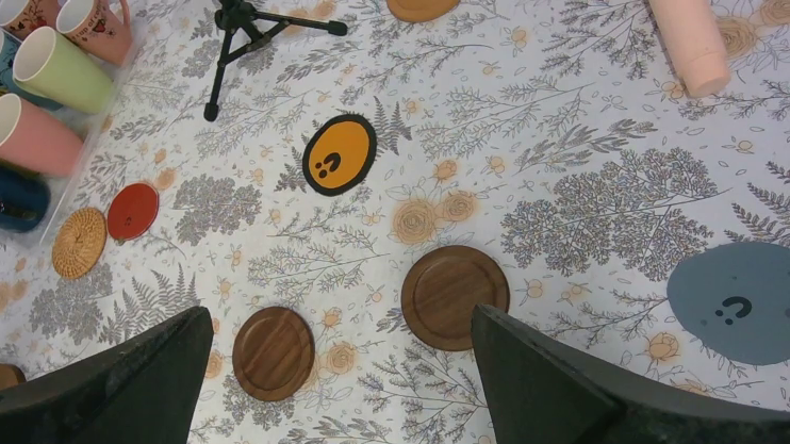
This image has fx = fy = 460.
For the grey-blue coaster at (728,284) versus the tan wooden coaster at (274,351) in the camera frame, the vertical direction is up.
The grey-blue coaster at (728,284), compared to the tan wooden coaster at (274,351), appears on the right side in the image.
